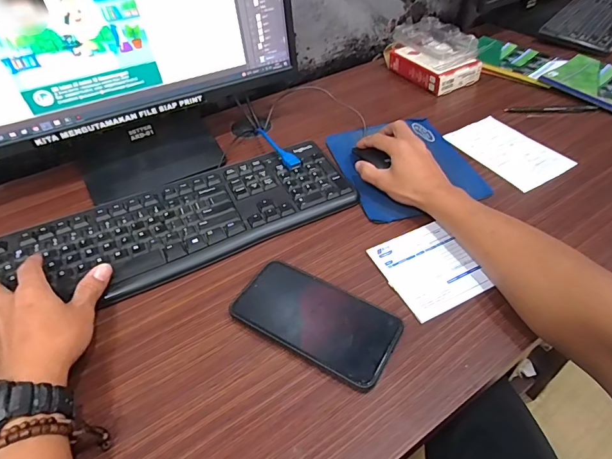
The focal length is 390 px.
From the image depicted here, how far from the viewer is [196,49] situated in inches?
21.22

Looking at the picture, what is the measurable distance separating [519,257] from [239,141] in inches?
17.62

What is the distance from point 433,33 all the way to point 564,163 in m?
0.38

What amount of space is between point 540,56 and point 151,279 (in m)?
0.84

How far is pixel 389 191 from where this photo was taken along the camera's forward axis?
483 mm

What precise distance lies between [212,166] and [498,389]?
550mm

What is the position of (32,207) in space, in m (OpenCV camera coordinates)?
(-0.377, -0.030, 0.571)

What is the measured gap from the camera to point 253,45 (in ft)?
1.87

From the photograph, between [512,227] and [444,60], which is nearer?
[512,227]

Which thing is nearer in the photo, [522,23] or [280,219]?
[280,219]

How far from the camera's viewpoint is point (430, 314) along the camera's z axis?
38.6 cm

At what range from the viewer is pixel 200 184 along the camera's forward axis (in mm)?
532

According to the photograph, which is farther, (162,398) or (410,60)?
(410,60)

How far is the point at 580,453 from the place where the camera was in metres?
0.97

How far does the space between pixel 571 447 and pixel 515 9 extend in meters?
1.12

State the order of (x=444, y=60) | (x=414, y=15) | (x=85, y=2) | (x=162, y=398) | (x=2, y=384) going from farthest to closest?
(x=414, y=15) → (x=444, y=60) → (x=85, y=2) → (x=162, y=398) → (x=2, y=384)

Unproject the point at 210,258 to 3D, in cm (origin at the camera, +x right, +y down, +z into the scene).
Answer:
(-10.8, 3.3, 45.7)

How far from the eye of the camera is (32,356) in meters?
0.33

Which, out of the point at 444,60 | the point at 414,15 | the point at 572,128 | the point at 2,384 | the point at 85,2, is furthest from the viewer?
the point at 414,15

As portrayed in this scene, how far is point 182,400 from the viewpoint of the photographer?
0.35 meters

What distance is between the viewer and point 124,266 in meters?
0.44

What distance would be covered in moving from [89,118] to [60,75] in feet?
0.19

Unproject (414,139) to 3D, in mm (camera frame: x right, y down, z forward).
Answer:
(138, -114, 489)
